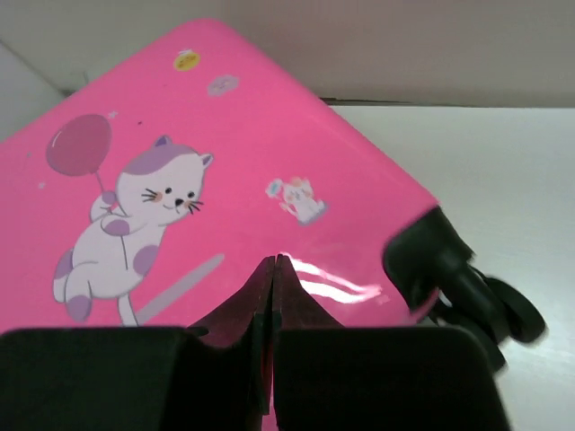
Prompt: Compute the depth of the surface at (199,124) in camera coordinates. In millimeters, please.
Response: 310

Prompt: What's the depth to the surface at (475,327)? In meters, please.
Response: 0.227

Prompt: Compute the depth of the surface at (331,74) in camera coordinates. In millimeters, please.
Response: 514

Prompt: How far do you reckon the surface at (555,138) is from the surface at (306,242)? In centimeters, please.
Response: 37.3

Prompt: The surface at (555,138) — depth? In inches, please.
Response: 16.6

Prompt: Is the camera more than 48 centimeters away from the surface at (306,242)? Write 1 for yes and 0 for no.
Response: 0

